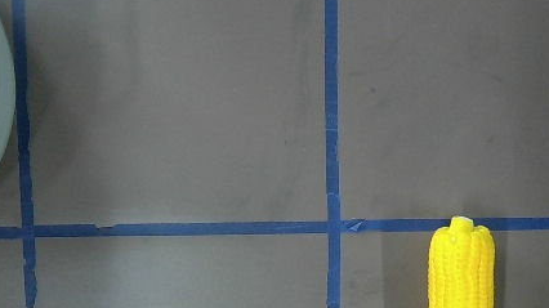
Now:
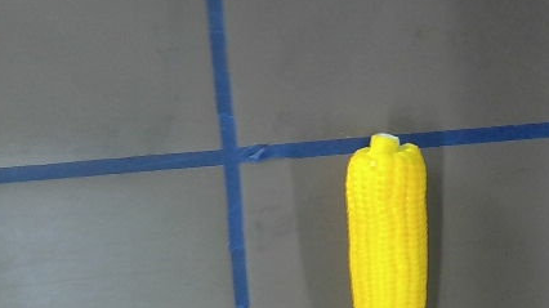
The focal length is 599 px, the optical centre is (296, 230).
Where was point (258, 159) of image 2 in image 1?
[356, 230]
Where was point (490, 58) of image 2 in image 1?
[548, 162]
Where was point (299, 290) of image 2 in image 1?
out of view
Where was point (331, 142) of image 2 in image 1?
[416, 221]
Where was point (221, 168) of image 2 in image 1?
[325, 235]
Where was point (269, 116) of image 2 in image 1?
[368, 197]
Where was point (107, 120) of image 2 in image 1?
[241, 192]
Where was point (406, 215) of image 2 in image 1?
[478, 282]
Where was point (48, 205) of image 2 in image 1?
[186, 256]
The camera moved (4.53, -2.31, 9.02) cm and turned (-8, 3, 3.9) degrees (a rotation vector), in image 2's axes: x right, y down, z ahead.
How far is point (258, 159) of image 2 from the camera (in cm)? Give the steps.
In image 1: (356, 230)
Lens distortion: small
With the camera's turn undone = (356, 230) rotated by (8, -3, -3.9) degrees = (322, 143)
Shift in x = 322 − 258 = 64 px
Pixels from centre = 322 − 296 = 26 px
Depth = (focal length × move right − pixels from centre × move ahead) ÷ shift = (599 × 4.53 − 26 × 9.02) ÷ 64 = (2713.47 − 234.52) ÷ 64 = 2478.95 ÷ 64 = 38.7 cm
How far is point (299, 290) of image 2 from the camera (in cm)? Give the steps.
In image 1: out of view, so can't triangulate
Depth ≈ 40.6 cm
